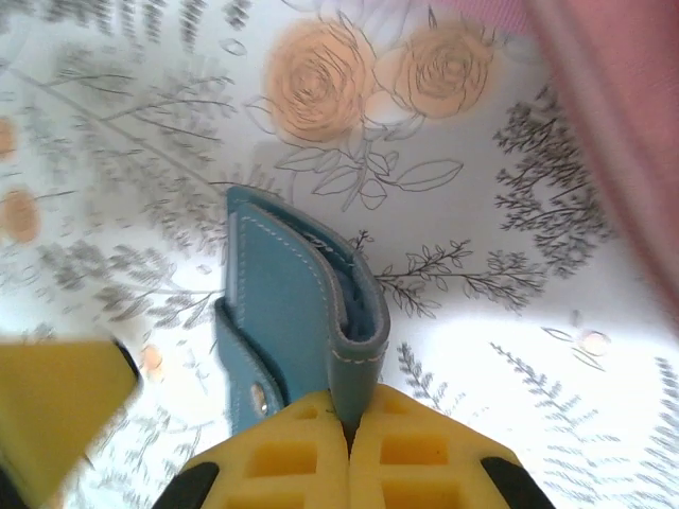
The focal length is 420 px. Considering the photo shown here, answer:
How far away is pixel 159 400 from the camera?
0.622 feet

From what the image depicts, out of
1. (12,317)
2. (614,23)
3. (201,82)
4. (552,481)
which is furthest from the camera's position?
(12,317)

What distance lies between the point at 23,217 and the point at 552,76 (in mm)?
241

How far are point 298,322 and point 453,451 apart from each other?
0.048 m

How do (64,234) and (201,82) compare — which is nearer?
(201,82)

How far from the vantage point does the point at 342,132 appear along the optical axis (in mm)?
136

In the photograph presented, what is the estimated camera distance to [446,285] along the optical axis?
0.131 m

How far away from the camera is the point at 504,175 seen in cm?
11.9

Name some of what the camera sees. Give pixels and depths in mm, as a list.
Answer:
- case [292, 308]: 102 mm

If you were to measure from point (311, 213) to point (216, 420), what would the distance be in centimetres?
10.1

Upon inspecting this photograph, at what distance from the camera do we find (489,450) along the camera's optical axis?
0.212 ft

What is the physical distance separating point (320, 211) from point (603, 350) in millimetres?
95

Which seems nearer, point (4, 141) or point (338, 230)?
point (338, 230)

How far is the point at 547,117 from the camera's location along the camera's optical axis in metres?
0.113

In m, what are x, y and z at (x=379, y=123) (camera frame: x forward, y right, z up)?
(0.131, 0.012, 0.041)

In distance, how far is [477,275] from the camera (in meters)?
0.126

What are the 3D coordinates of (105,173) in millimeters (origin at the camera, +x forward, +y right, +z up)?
(181, -105, 36)

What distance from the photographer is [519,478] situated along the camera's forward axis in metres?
0.057
